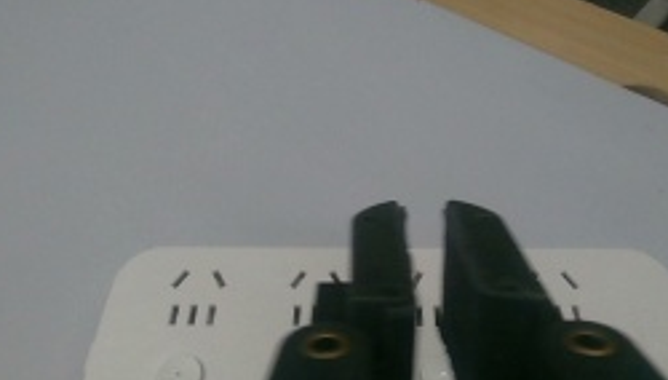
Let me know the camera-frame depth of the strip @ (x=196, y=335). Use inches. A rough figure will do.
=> 8 in.
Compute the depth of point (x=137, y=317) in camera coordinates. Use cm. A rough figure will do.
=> Roughly 20 cm.
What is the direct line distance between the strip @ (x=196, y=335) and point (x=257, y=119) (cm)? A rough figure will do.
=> 14 cm or so.
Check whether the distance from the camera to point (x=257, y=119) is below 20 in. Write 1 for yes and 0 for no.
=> 1
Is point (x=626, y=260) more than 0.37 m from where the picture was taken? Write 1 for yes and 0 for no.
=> 0
